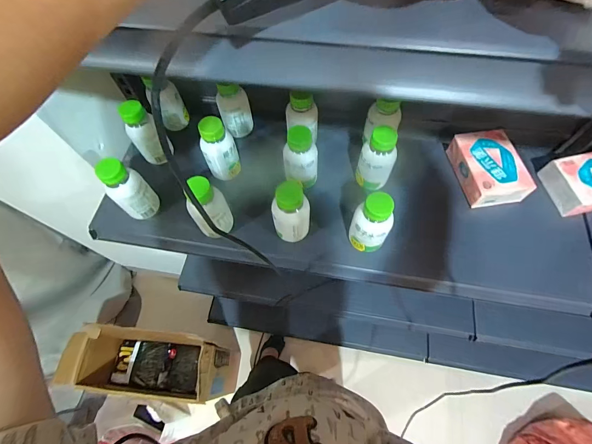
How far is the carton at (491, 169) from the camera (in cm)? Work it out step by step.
Opposite edges: (473, 132), (507, 203)
Actual span ~ 14.5 cm
Span in the image = sqrt((507 - 473)**2 + (203 - 132)**2) = 79 px
Focal length ~ 310 px
Depth = focal length * actual span / span in the image = 310 * 14.5 / 79 = 56.9 cm
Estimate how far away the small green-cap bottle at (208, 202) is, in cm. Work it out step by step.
Opposite edges: (189, 177), (220, 236)
Actual span ~ 10.8 cm
Span in the image = sqrt((220 - 189)**2 + (236 - 177)**2) = 67 px
Depth = focal length * actual span / span in the image = 310 * 10.8 / 67 = 50.0 cm
